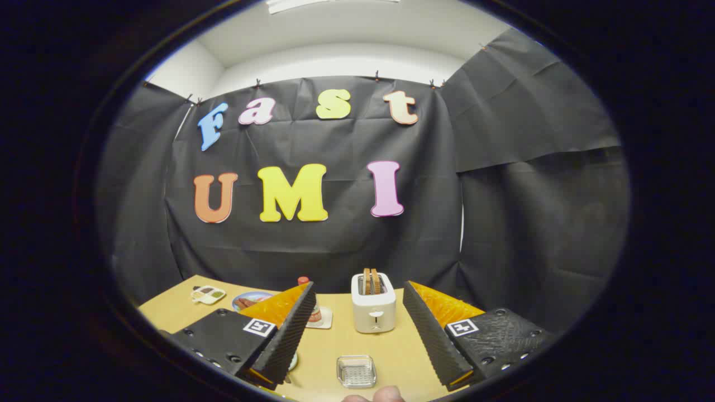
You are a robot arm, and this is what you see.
Estimate depth: point (x=466, y=265). (Unit: cm) Use a full sentence. The camera depth at point (x=466, y=265) is 73.4 cm.
Please tell me the depth of point (x=273, y=88) as seen from the camera. (Unit: cm) Use a full sentence. Judging by eye, point (x=273, y=88) is 71.8 cm from the camera.
Give an estimate of the distance between point (x=291, y=200) and point (x=273, y=88). (Unit: cm) Use a full sentence. The distance separating point (x=291, y=200) and point (x=273, y=88) is roughly 76.3 cm.
How much distance separates the camera from point (x=480, y=151)? (Unit: cm) Use a full sentence. The camera sees point (x=480, y=151) at a depth of 63.2 cm.
Any idea how far point (x=377, y=269) is from point (x=466, y=265)? (Unit: cm) Use a full sentence. Going straight from point (x=377, y=269) to point (x=466, y=265) covers 44.7 cm.
Could you estimate how much farther point (x=291, y=200) is from the camera than point (x=295, y=318)? (Unit: cm) Use a full sentence. In this image, point (x=291, y=200) is behind point (x=295, y=318) by roughly 67.3 cm.
Say the depth of point (x=300, y=178). (Unit: cm) Use a full sentence. Judging by eye, point (x=300, y=178) is 76.1 cm from the camera.
Estimate how far point (x=300, y=178) lies from point (x=295, y=318) in the physical scene. (Unit: cm) Use a full sentence. Between point (x=295, y=318) and point (x=300, y=178), the distance is 74.8 cm.
